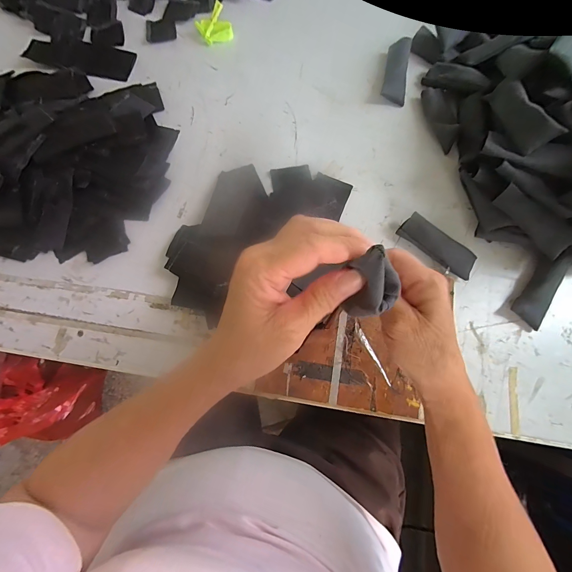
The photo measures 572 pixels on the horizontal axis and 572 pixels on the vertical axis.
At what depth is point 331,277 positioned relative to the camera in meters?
0.171

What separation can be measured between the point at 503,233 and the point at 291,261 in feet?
1.225

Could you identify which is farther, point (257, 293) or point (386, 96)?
point (386, 96)

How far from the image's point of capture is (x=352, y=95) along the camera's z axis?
47.6 centimetres

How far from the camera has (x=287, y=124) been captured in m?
0.462

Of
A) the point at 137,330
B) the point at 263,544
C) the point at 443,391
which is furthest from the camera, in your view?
the point at 137,330

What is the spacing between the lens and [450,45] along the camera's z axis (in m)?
0.463

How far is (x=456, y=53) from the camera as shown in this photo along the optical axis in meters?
0.476

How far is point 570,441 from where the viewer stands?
0.346 meters

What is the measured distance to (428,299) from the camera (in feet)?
0.684

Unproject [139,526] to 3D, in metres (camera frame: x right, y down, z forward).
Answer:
(-0.134, 0.219, 0.272)

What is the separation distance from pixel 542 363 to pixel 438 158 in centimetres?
30.7

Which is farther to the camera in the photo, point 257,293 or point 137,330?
point 137,330

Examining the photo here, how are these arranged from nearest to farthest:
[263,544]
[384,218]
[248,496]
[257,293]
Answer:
[257,293] → [263,544] → [248,496] → [384,218]

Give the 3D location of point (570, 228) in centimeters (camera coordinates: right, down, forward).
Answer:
(34.8, -7.0, 36.5)

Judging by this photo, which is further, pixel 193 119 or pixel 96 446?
pixel 193 119

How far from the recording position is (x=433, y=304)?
207mm

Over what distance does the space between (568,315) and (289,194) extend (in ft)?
1.302

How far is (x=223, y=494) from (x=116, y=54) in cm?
66.8

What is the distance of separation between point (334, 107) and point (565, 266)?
38.3 cm

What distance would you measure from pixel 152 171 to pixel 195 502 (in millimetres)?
414

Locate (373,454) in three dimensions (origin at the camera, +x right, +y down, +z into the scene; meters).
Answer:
(0.115, 0.221, 0.392)

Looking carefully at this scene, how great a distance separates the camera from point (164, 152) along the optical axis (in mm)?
443
